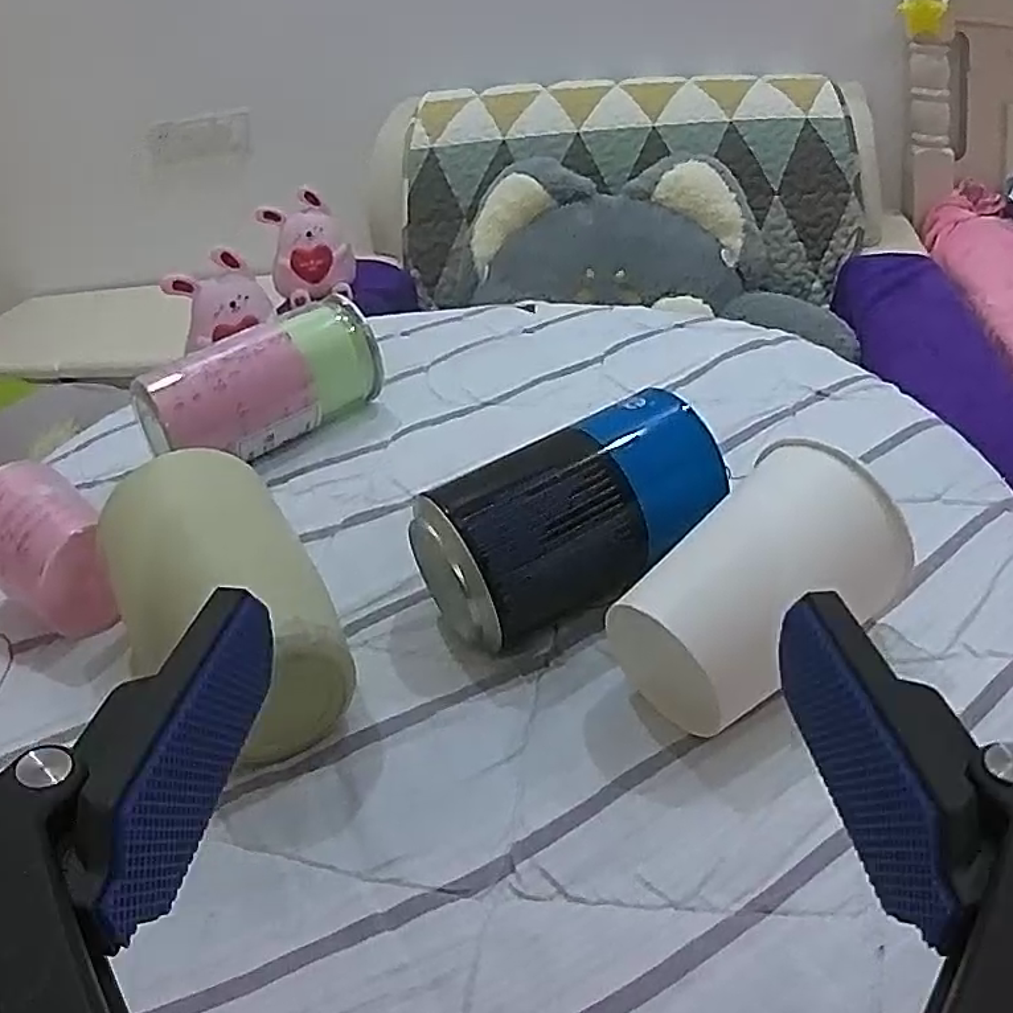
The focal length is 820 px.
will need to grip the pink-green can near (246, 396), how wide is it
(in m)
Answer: 0.064 meters
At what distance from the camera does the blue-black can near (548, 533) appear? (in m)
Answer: 0.280 meters
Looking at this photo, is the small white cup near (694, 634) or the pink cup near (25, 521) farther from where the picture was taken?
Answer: The pink cup
